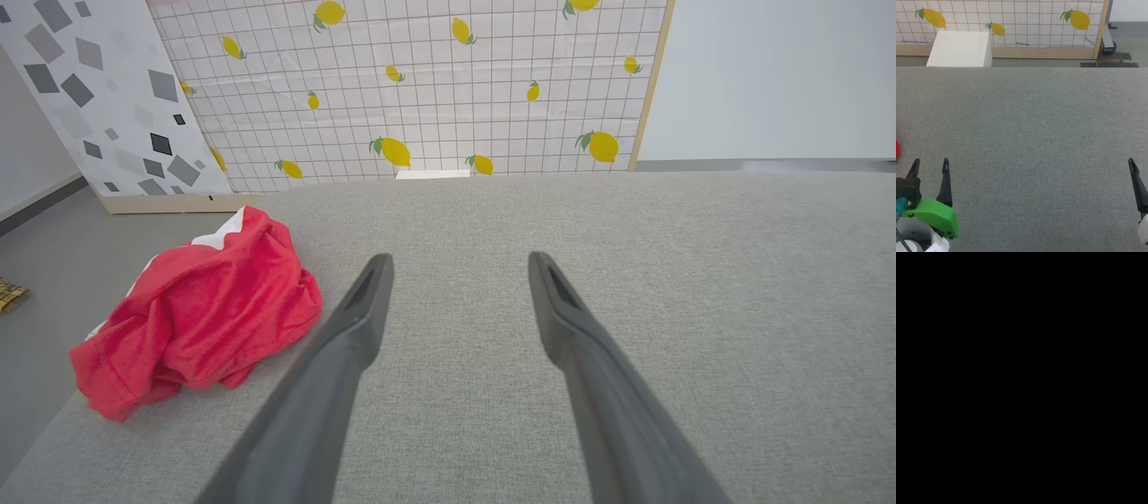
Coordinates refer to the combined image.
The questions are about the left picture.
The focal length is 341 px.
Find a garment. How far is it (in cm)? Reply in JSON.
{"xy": [200, 316], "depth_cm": 22.8}
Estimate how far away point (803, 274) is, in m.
0.28
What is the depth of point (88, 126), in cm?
100.8
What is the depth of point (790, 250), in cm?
31.0
